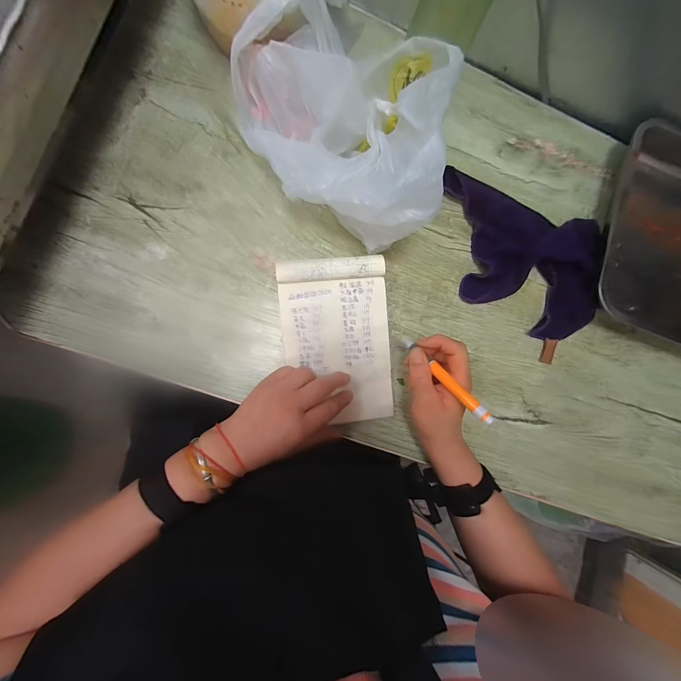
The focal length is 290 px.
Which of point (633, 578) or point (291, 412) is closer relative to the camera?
point (291, 412)

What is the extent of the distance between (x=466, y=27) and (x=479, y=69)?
13.5cm

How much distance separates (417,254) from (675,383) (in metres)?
0.448

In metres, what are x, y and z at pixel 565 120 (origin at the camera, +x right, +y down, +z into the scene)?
(0.338, -0.330, 0.433)

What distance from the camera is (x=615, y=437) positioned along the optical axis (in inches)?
16.37

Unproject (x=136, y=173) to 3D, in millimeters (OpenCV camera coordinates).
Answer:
(-242, -199, 342)

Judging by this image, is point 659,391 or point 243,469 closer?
point 243,469

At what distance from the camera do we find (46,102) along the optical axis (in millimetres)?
261

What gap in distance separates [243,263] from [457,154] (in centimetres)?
33.0

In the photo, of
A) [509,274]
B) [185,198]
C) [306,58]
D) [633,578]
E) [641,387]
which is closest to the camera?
[306,58]

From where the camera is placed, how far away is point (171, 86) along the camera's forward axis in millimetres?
350

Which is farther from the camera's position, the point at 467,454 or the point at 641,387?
the point at 641,387

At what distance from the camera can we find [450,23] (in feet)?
0.986

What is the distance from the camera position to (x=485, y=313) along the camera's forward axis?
39.5 centimetres

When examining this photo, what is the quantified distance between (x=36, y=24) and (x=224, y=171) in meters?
0.166

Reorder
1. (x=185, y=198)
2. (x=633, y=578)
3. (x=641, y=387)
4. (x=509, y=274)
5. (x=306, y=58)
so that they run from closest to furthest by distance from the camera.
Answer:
(x=306, y=58) → (x=185, y=198) → (x=509, y=274) → (x=641, y=387) → (x=633, y=578)

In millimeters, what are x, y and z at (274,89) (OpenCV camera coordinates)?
(-72, -273, 313)

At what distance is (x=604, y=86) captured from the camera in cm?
40.7

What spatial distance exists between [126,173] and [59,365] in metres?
1.205

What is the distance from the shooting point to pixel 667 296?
0.451m

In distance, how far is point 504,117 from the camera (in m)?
0.419

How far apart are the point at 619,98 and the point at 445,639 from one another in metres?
0.666

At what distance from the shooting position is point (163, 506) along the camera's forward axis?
27.0 centimetres
